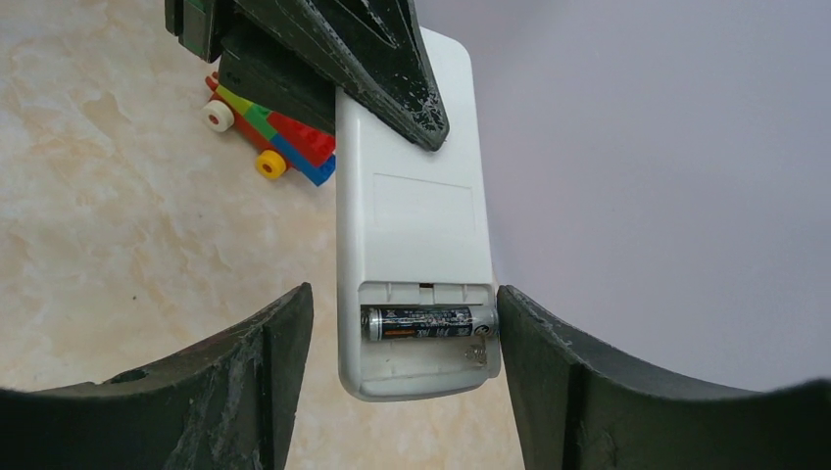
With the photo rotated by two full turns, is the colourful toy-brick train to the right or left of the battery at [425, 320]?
left
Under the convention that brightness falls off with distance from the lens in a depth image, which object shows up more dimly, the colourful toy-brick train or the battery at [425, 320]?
the colourful toy-brick train
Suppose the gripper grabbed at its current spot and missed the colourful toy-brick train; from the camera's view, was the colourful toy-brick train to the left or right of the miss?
left
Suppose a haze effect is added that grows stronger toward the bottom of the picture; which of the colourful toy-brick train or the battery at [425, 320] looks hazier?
the battery
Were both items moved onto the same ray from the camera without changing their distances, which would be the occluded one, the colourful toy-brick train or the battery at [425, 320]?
the colourful toy-brick train
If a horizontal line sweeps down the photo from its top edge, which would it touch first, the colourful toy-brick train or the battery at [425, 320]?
the colourful toy-brick train
